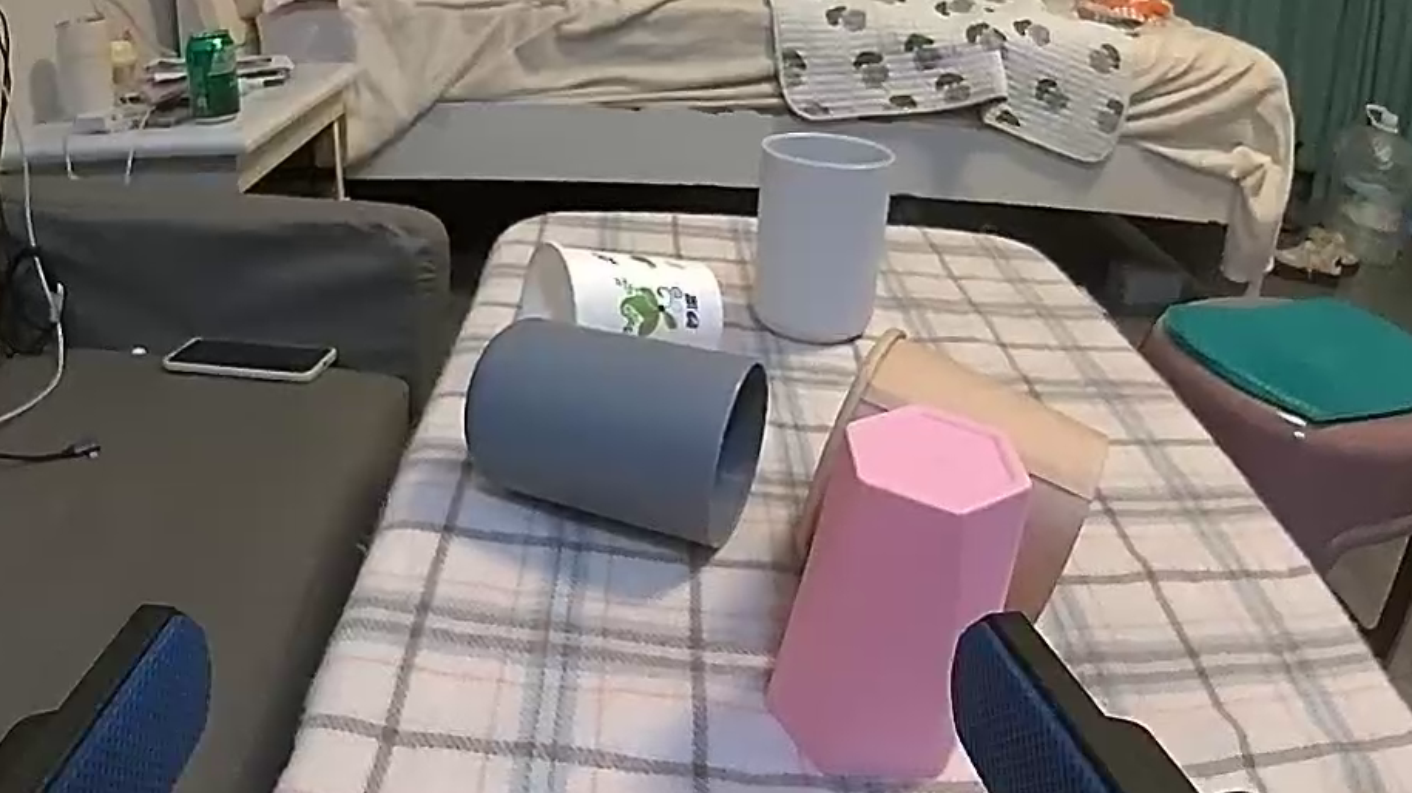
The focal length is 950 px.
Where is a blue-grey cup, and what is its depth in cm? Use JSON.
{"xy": [616, 428], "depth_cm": 32.9}
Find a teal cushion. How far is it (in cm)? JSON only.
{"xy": [1320, 358], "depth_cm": 58.2}
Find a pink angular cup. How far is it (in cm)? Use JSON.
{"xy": [917, 539], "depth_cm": 21.9}
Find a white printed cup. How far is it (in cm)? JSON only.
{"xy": [591, 289], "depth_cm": 41.9}
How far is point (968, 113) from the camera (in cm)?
149.8
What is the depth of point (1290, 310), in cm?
66.0
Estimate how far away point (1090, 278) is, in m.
1.823
